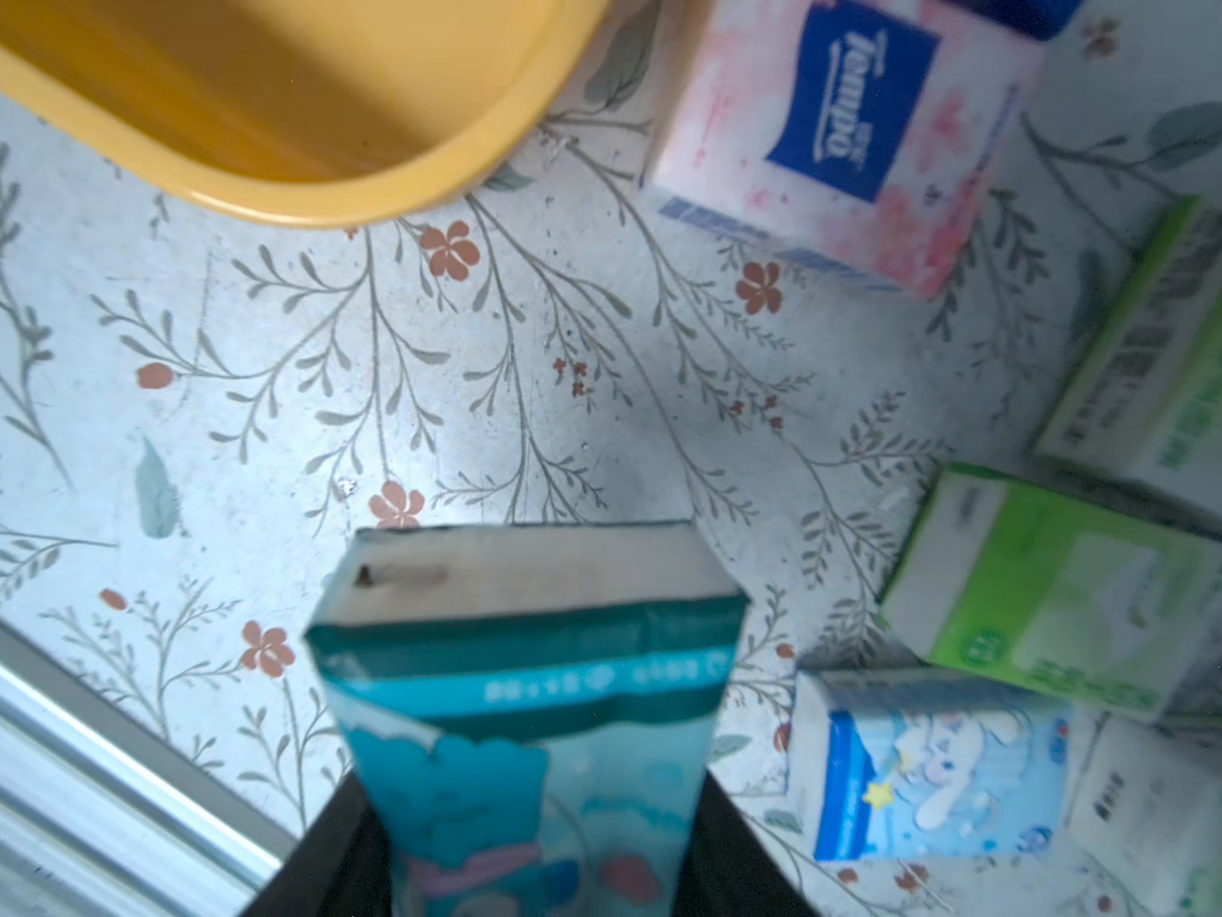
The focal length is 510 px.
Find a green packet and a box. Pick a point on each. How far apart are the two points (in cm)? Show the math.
Green packet: pixel (1049, 594), depth ≈ 13.9 cm
Box: pixel (845, 109), depth ≈ 11.0 cm
Difference in the image plane ≈ 12.7 cm
Depth difference = 13.9 - 11.0 = 2.9 cm
Distance = √(difference in the image plane² + depth difference²) = √(12.7² + 2.9²) = 13.0 cm
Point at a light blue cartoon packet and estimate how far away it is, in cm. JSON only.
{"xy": [926, 753], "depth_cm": 15.2}
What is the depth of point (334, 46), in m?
0.130
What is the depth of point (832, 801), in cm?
15.7
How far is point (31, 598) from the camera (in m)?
0.161
